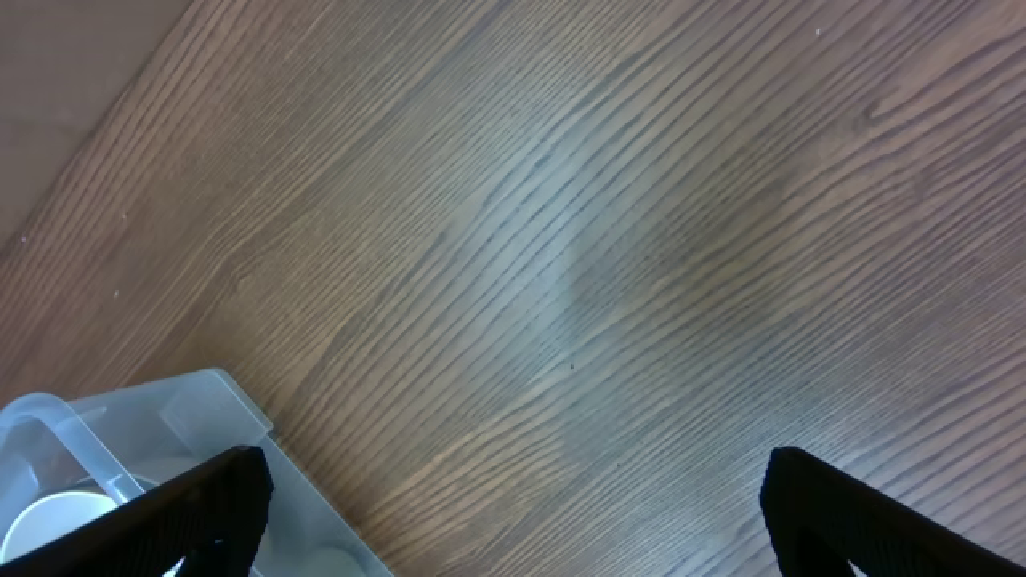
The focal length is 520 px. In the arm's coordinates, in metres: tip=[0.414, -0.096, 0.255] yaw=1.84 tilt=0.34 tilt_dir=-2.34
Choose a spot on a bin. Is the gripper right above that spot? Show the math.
Bin: at (162, 423)
Where the gripper would land: (579, 287)
Error right in the image ≈ -0.268 m
Error up in the image ≈ -0.090 m
Image right, in the arm's axes = (cos(yaw), sin(yaw)) = (cos(1.84), sin(1.84)) = (-0.266, 0.964)
Image up, in the arm's axes = (-sin(yaw), cos(yaw)) = (-0.964, -0.266)
Move = error right × image right + error up × image up = -0.268 × (-0.266, 0.964) + (-0.090) × (-0.964, -0.266) = (0.158, -0.234) m
Target = tip + move = (0.414, -0.096) + (0.158, -0.234) = (0.572, -0.330) m
Length of the move = √(0.158² + (-0.234)²) = 0.282 m
Lined up (within 0.02 m)? 0.282 ≥ 0.02, so no
